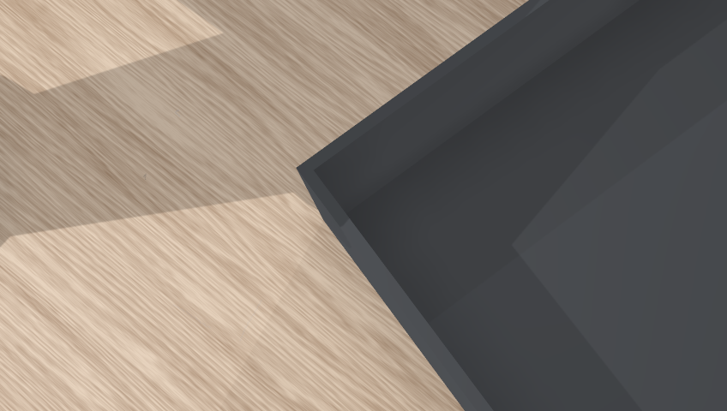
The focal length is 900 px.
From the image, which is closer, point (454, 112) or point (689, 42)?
point (454, 112)

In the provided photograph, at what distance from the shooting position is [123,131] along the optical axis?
1.709ft

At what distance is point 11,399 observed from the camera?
0.49m

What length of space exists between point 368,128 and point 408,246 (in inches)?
4.83

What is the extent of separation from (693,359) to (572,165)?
0.12 meters

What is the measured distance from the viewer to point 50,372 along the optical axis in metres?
0.49

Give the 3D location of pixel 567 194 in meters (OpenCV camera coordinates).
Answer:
(0.112, -0.006, 0.496)

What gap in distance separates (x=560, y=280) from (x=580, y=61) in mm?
126

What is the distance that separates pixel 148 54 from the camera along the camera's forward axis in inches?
20.86

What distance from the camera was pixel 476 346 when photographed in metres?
0.48

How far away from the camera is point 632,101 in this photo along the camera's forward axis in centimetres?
50.5

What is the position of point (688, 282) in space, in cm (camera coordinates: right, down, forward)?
(17.4, 4.1, 48.3)

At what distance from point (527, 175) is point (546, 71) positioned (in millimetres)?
62

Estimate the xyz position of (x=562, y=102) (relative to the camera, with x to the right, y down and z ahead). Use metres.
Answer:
(0.112, -0.058, 0.507)

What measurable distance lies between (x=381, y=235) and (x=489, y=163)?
0.07 m

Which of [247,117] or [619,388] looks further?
[247,117]

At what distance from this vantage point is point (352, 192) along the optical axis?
0.47 m

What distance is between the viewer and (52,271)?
506mm

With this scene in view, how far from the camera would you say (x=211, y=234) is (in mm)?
506

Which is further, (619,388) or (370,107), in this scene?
(370,107)

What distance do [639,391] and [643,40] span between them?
19.5 centimetres
